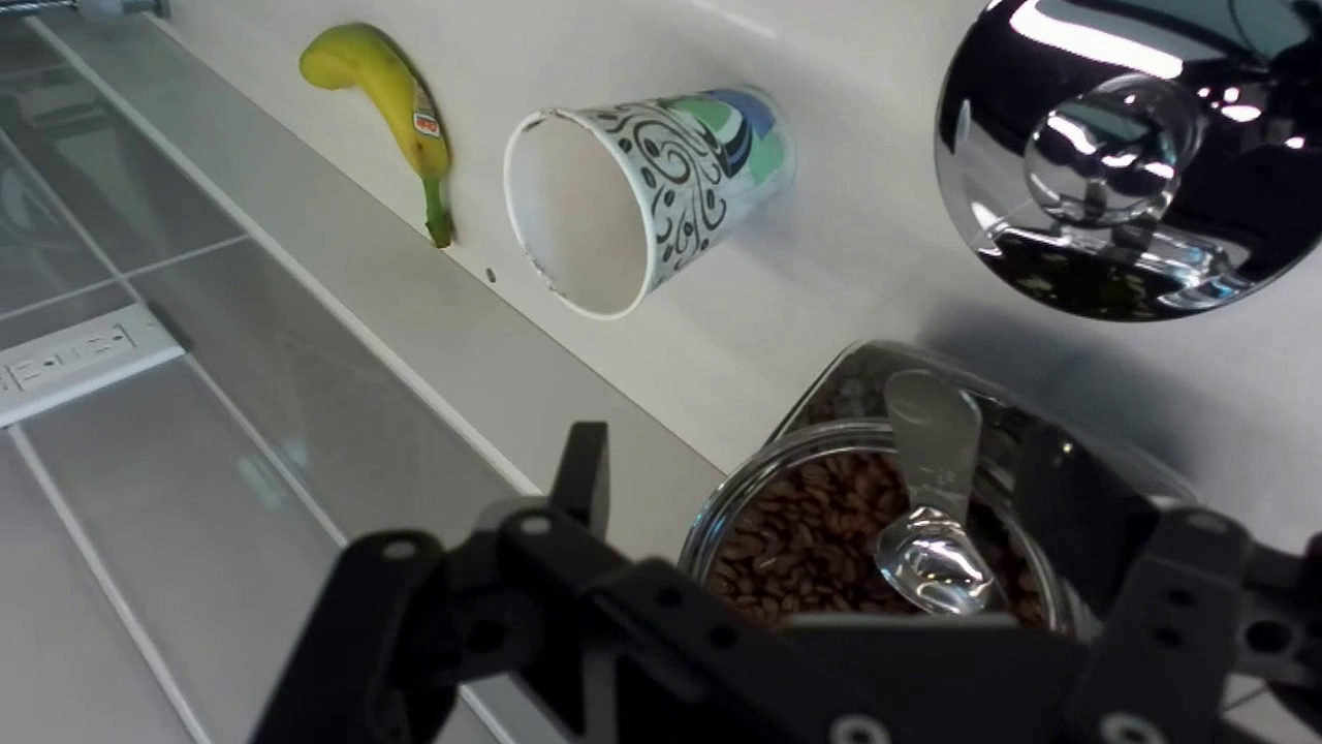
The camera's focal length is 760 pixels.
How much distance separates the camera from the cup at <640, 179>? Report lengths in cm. 28.0 centimetres.
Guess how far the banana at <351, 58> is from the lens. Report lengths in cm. 55.2 centimetres.
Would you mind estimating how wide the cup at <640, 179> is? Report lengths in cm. 7.3 centimetres.
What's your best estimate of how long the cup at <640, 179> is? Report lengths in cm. 12.4 centimetres.
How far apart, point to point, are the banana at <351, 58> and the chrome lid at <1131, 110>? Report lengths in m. 0.509 metres.
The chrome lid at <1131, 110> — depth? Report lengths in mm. 246 millimetres.
